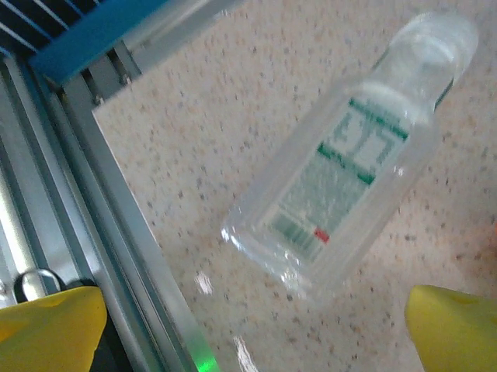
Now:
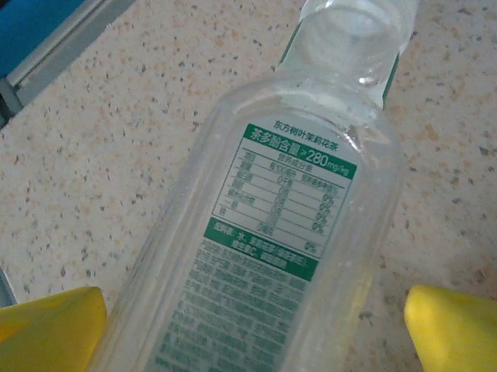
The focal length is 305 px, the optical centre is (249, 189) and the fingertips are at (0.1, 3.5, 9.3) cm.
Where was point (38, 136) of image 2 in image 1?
[162, 91]
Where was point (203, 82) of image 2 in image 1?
[303, 66]
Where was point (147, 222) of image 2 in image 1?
[252, 163]
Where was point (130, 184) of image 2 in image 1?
[240, 136]
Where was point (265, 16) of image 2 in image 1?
[356, 23]
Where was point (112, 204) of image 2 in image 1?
[224, 149]
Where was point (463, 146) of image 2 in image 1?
[492, 133]
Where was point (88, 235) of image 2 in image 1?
[202, 170]
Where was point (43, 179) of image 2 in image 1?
[166, 125]
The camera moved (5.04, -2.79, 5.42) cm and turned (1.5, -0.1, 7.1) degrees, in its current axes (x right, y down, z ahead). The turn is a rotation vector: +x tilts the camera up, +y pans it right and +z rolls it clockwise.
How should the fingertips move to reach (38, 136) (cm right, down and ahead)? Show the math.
In image 1: (162, 91)
Lens distortion: small
With the camera's turn undone = (162, 91) rotated by (-1.5, 0.1, -7.1) degrees = (152, 111)
Shift in x = 152 − 38 = 114 px
Pixels from centre = 152 − 249 = -97 px
Depth = (focal length × move right − pixels from centre × move ahead) ÷ shift = (305 × 5.04 − (-97) × 5.42) ÷ 114 = (1537.2 − (-525.74)) ÷ 114 = 2062.94 ÷ 114 = 18.1 cm
Right of the camera ≈ -12.7 cm
Down from the camera ≈ -3.2 cm
Offset = (right, down, depth) − fingertips = (-12.7, -3.2, 18.1) − (0.1, 3.5, 9.3) = (-12.8, -6.7, 8.8) cm
Between the fingers? no
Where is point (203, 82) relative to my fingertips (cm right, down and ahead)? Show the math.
In image 1: (303, 66)
Lens distortion: small
With the camera's turn undone = (303, 66) rotated by (-1.5, 0.1, -7.1) degrees = (288, 69)
Shift in x = 288 − 203 = 85 px
Pixels from centre = 288 − 249 = 39 px
Depth = (focal length × move right − pixels from centre × move ahead) ÷ shift = (305 × 5.04 − 39 × 5.42) ÷ 85 = (1537.2 − 211.38) ÷ 85 = 1325.82 ÷ 85 = 15.6 cm
Right of the camera = (x − centre x) × depth ÷ focal length = (203 − 249) × 15.6 ÷ 305 = -2.4 cm
Down from the camera = (y − centre y) × depth ÷ focal length = (82 − 189) × 15.6 ÷ 305 = -5.5 cm
Offset = (right, down, depth) − fingertips = (-2.4, -5.5, 15.6) − (0.1, 3.5, 9.3) = (-2.5, -9.0, 6.3) cm
Between the fingers? no
